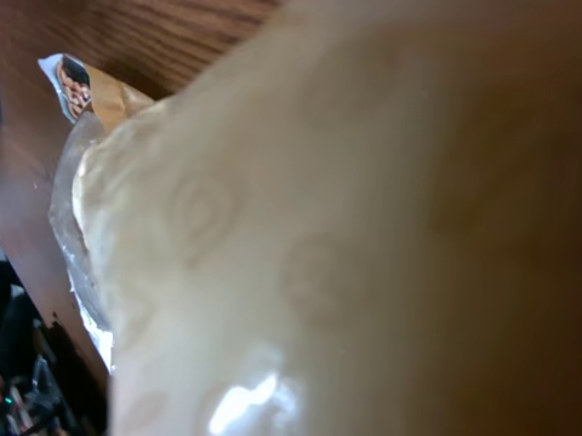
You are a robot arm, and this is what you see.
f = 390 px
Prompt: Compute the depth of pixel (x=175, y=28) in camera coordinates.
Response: About 12.7 centimeters

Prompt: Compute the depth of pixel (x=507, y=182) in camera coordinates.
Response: About 7.0 centimeters

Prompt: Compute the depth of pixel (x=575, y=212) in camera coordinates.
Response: About 6.7 centimeters

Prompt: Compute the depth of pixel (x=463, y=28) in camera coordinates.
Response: About 7.1 centimeters

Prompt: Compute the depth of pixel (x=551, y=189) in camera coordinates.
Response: About 6.8 centimeters

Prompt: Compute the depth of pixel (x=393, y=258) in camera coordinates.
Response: About 7.3 centimeters

